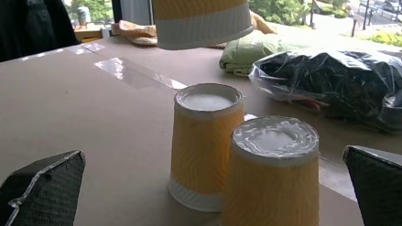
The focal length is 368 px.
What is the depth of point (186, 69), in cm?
58.1
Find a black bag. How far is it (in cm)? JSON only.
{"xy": [350, 89], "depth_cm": 37.2}
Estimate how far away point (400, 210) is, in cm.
7.7
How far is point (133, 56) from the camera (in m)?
0.671
